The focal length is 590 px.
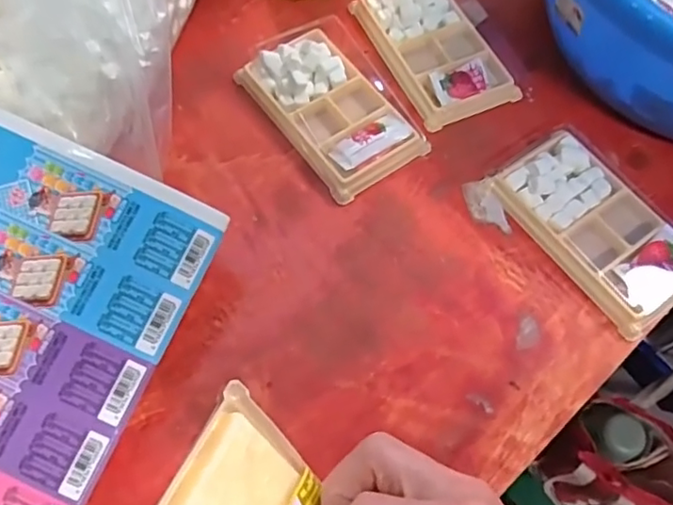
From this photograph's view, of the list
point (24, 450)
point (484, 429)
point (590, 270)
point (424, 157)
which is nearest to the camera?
point (24, 450)

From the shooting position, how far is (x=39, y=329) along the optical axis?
32.0 cm

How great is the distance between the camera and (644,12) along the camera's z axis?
0.33m

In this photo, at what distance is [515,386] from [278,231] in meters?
0.18

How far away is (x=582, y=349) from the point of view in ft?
1.20

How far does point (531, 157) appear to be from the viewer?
1.344 feet

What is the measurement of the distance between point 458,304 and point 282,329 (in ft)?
0.37

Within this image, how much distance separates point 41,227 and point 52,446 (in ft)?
0.39

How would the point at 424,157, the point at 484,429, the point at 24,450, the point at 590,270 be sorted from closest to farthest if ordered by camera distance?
the point at 24,450
the point at 484,429
the point at 590,270
the point at 424,157

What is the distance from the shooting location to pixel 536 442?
13.42 inches

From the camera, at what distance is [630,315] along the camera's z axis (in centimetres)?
36.6

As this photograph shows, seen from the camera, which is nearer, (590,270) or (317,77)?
(590,270)

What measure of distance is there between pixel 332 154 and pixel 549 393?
8.27 inches

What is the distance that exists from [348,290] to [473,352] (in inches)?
3.40

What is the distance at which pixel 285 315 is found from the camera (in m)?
0.37

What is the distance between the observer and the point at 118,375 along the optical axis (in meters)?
0.32

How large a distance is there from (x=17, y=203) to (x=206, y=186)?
0.394ft

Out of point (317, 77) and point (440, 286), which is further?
point (317, 77)

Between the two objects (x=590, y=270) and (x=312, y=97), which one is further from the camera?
(x=312, y=97)

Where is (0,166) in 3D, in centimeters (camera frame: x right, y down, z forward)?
(-19.2, -4.9, 33.9)

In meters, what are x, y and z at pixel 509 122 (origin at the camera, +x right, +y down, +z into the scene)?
(0.128, -0.097, 0.439)

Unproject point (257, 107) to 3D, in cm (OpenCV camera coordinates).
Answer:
(-5.9, -10.8, 44.4)

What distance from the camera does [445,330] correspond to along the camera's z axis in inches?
14.58
